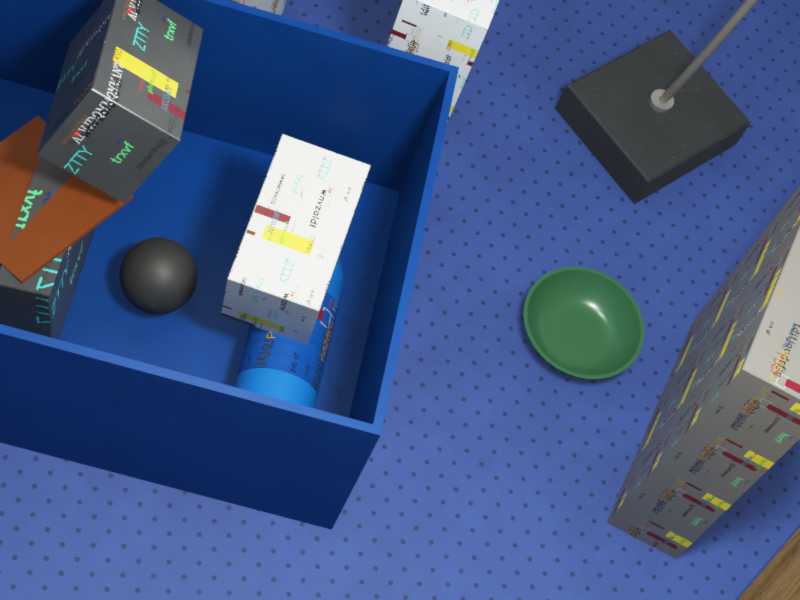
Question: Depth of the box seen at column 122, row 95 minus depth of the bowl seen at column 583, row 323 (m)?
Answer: -0.23 meters

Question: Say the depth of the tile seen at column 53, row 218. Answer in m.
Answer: 1.24 meters

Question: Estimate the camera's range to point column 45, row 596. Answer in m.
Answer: 1.21 meters

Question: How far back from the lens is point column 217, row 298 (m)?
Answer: 1.34 meters

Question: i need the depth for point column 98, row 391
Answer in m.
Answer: 1.15 meters

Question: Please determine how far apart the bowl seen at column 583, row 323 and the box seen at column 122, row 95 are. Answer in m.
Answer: 0.43 meters

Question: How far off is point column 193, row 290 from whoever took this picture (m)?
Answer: 1.31 meters

